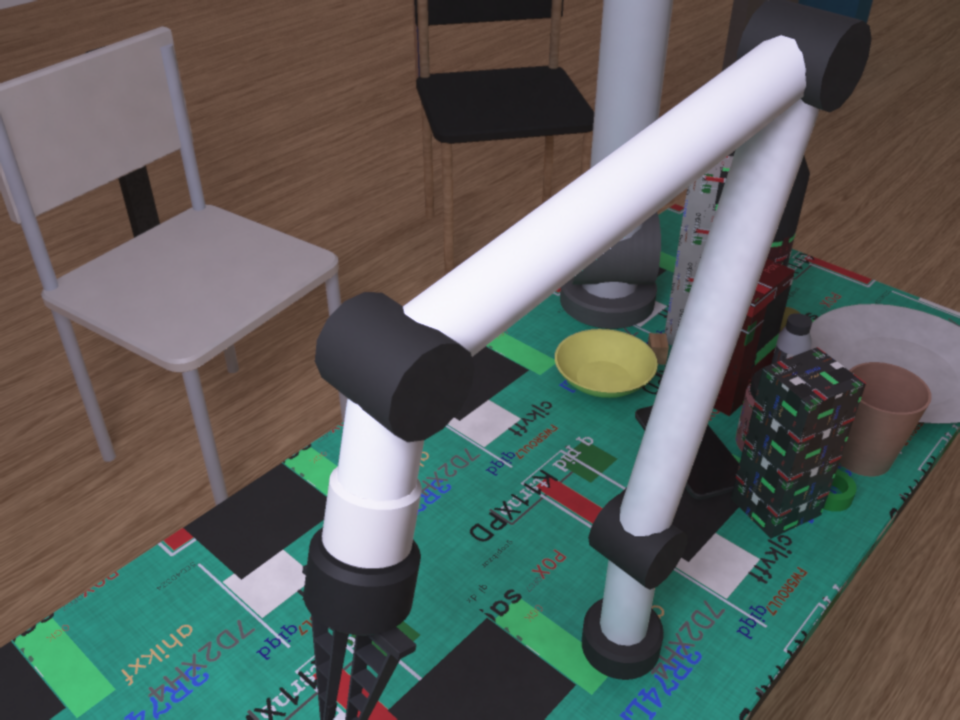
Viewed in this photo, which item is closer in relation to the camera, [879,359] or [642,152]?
[642,152]

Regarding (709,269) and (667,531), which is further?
(667,531)

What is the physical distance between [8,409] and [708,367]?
1.998 meters

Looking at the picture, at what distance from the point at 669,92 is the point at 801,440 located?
3087 mm

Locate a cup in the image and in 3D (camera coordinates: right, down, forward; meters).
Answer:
(882, 427), at (0.441, 0.074, 1.011)

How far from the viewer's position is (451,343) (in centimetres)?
45.8

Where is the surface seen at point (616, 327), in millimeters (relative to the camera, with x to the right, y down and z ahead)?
(191, -45, 1289)

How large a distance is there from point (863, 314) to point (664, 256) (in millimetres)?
308

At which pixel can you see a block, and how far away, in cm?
(659, 346), 121.7 cm

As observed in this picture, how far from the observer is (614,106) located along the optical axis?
112.8 centimetres

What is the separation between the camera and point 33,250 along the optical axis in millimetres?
1724

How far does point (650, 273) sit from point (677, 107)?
2.325ft

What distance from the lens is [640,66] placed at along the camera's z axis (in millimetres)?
1092

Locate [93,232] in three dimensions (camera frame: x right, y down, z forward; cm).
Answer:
(-119.5, -39.4, 285.3)

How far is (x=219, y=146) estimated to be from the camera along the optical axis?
3331 millimetres

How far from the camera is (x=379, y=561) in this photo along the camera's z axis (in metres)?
0.505

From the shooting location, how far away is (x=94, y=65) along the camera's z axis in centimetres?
170.2

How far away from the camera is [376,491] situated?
49.0cm

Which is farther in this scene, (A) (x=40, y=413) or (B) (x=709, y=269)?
(A) (x=40, y=413)
